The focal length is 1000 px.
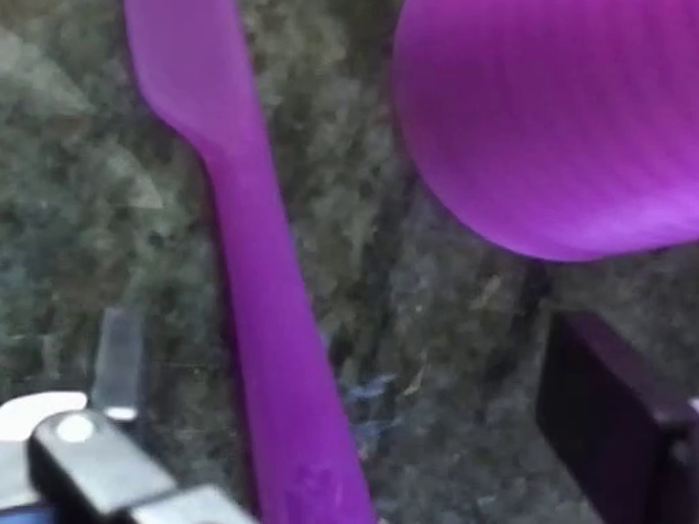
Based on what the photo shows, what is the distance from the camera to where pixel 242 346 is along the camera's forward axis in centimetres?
19.3

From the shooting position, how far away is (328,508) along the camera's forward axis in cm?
19.5

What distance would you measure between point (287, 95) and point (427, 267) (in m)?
0.045

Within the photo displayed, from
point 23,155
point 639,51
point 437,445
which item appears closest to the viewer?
point 639,51

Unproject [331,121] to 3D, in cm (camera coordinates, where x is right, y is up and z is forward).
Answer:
(-0.4, 2.8, 20.2)

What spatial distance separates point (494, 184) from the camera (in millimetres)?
191

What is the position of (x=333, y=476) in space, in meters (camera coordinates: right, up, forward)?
(-0.004, -0.042, 0.197)

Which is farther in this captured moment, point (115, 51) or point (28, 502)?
point (115, 51)

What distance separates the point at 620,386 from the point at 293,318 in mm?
68

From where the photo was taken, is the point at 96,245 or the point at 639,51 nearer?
the point at 639,51

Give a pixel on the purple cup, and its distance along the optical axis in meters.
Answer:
(616, 47), 0.152 meters

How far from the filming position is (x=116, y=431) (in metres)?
0.118

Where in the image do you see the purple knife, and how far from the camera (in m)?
(279, 308), 0.195 m

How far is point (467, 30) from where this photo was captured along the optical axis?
0.182m

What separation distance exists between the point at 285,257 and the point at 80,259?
4.0 centimetres

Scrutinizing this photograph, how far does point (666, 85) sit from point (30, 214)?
0.108m

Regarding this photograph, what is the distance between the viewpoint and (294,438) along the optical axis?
0.195 m

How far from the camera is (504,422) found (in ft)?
0.703

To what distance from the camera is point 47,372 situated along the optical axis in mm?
183
